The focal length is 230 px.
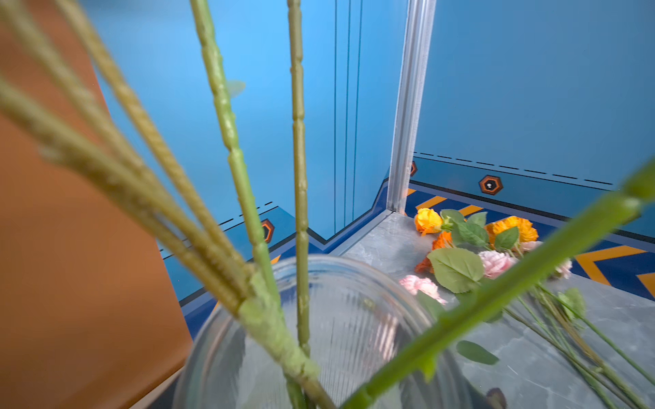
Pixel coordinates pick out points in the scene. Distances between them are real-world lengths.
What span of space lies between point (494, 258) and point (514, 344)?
12.5 cm

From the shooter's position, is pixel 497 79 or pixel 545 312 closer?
pixel 545 312

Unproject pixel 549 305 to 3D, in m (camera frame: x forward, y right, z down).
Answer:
(0.355, 0.357, 0.153)

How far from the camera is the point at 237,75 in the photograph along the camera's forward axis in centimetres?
28.0

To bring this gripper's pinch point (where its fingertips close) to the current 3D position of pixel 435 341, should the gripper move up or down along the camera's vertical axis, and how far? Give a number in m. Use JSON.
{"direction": "up", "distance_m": 0.018}

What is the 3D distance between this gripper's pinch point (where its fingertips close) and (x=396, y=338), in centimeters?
3.7

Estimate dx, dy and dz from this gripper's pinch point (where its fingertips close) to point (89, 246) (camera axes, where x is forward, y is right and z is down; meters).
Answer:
(0.125, -0.218, -0.009)

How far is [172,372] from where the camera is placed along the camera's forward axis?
31.6cm

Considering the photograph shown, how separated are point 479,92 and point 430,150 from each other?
154 mm

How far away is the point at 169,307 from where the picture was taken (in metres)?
0.291

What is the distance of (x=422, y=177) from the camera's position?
0.647 metres

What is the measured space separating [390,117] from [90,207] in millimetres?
588

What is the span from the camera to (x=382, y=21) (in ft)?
1.527

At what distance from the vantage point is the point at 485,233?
46.1 cm

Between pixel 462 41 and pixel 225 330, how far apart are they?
2.149ft

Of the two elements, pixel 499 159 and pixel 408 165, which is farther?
pixel 408 165

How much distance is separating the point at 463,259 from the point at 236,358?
0.410 metres

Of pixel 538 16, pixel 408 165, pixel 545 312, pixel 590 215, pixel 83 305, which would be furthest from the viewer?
pixel 408 165

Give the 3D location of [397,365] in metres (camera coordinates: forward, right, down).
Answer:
(0.070, 0.024, 0.047)

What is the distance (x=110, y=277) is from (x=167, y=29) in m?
0.239

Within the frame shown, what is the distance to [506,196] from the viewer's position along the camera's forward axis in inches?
20.81

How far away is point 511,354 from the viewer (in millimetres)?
308

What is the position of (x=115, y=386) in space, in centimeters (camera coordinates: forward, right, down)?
(26.7, -23.7, 20.3)

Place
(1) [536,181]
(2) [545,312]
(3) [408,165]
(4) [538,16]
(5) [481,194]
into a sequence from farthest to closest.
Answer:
(3) [408,165] > (5) [481,194] > (1) [536,181] > (4) [538,16] > (2) [545,312]

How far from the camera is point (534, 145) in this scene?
47.1 centimetres

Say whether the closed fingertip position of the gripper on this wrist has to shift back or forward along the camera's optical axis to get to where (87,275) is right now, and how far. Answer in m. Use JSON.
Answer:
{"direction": "forward", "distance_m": 0.129}
